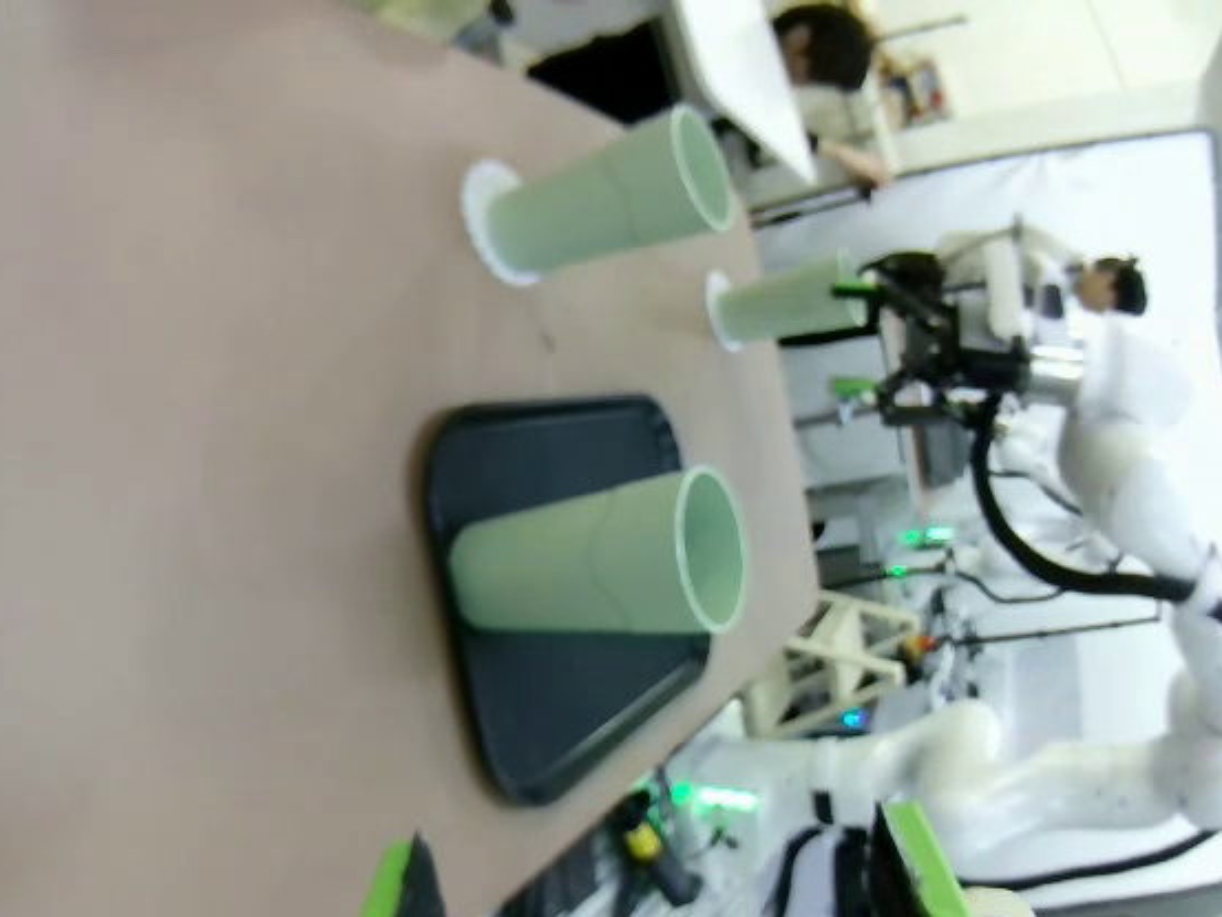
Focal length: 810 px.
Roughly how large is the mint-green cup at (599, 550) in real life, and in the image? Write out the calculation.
Real span ≈ 17.1 cm
Endpoints: (451, 550), (745, 550)
Apparent span = 745 - 451 = 294 px
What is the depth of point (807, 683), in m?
2.32
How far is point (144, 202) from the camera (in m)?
0.32
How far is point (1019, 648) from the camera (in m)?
2.44
